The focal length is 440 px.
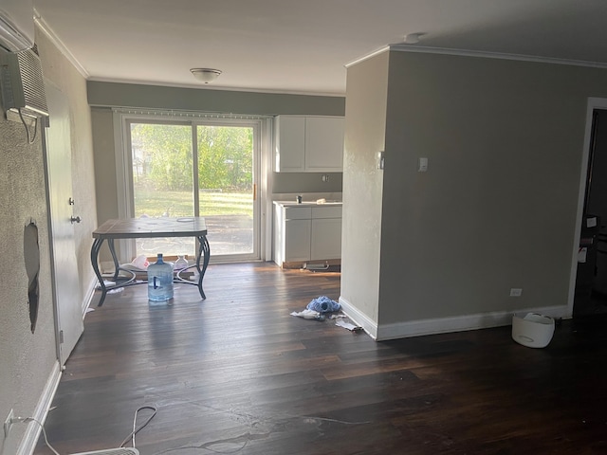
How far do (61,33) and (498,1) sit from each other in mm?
2777

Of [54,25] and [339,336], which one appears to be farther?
[339,336]

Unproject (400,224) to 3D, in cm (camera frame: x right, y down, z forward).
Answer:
(75, -3, 336)

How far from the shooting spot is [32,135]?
2.40 metres

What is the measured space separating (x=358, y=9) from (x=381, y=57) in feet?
2.99

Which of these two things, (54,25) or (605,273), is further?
(605,273)

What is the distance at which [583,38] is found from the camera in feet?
9.36

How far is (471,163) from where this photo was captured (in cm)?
344

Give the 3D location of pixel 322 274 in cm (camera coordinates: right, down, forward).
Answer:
(24, 59, 546)

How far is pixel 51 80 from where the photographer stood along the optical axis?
10.1 ft

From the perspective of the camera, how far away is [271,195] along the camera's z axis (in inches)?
235

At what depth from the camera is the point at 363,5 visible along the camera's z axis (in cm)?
230

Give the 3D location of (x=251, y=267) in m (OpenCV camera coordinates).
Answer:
(-0.67, 0.53, 5.69)

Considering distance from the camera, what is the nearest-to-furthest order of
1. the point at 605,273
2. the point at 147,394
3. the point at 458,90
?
1. the point at 147,394
2. the point at 458,90
3. the point at 605,273

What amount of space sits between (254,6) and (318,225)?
3.61 meters

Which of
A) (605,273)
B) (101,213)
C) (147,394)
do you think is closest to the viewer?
(147,394)

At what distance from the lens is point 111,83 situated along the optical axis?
4922 mm

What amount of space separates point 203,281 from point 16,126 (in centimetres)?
313

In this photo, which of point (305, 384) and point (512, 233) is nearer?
point (305, 384)

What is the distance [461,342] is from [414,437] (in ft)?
4.48

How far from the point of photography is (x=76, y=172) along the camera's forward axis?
3891mm

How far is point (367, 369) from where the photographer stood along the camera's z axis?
2992mm

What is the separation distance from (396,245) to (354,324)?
2.74 ft
